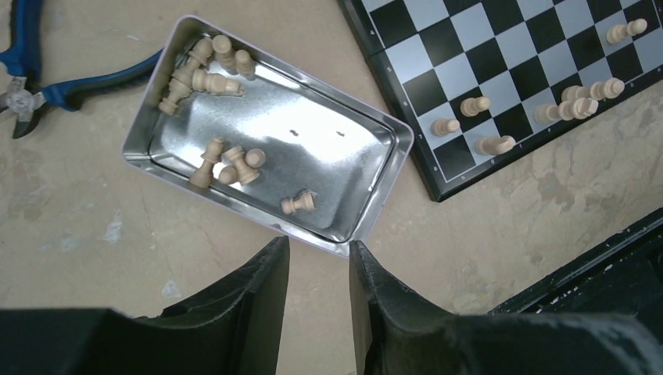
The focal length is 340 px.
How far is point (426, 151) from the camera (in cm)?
30.0
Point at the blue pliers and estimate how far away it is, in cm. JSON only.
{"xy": [26, 98], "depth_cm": 25.1}
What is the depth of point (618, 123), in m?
0.342
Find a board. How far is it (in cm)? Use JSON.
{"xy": [452, 51], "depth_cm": 29.3}
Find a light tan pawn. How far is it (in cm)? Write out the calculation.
Location: (302, 203)
Opposite edges: (281, 207), (312, 199)
Apparent span = sqrt((312 - 281)**2 + (207 - 199)**2) = 32 px
Physical span ~ 2.8 cm
Distance from the camera = focal length * physical span / apparent span = 340 * 2.8 / 32 = 29.7 cm
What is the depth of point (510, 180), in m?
0.332
